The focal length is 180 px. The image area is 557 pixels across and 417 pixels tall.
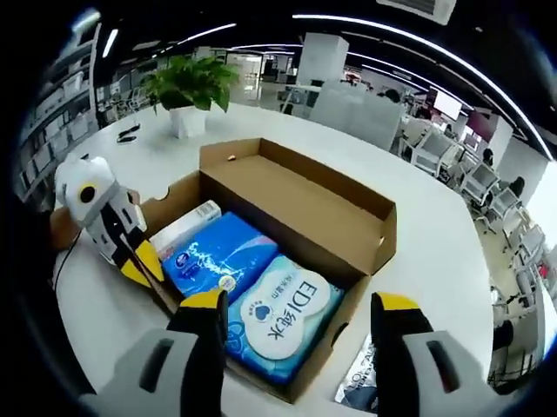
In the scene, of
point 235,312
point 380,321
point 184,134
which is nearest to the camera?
point 380,321

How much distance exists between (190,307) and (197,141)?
2.035ft

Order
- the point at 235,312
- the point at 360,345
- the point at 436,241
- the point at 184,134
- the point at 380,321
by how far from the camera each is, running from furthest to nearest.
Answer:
1. the point at 184,134
2. the point at 436,241
3. the point at 360,345
4. the point at 235,312
5. the point at 380,321

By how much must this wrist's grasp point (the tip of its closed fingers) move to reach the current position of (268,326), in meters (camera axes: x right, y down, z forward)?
(-0.033, 0.055, 0.025)

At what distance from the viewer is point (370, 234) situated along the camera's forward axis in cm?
25.0

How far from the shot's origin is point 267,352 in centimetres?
13.4

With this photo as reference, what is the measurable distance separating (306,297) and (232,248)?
4.18 inches

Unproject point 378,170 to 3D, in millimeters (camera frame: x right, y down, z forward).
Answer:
(297, -144, 568)

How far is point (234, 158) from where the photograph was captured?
331 mm

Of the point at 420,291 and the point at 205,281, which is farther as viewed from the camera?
the point at 420,291

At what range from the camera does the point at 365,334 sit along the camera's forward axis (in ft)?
0.677

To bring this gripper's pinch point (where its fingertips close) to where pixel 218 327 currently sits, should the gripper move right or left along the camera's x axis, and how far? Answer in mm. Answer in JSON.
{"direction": "left", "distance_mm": 44}

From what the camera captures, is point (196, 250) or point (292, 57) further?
point (292, 57)

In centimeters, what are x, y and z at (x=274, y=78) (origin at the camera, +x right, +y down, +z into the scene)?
(-50.8, -407.1, 446.0)

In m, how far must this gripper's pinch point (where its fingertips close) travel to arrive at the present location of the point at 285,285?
0.069

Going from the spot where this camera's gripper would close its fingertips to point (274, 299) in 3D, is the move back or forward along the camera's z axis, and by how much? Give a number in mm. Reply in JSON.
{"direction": "forward", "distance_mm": 48}

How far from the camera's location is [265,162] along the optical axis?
1.185 feet

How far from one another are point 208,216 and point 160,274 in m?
0.107

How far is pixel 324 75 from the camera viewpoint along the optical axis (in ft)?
12.378

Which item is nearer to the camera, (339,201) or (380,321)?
(380,321)

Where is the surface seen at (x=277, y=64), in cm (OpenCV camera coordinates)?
(-42.3, -443.4, 415.4)

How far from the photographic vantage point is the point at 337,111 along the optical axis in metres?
0.820

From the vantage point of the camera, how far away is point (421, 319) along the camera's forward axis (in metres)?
0.062

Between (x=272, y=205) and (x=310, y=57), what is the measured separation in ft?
17.475

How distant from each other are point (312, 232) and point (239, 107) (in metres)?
1.023

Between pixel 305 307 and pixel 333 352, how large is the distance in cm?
9.6

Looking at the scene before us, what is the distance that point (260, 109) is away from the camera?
93.0cm
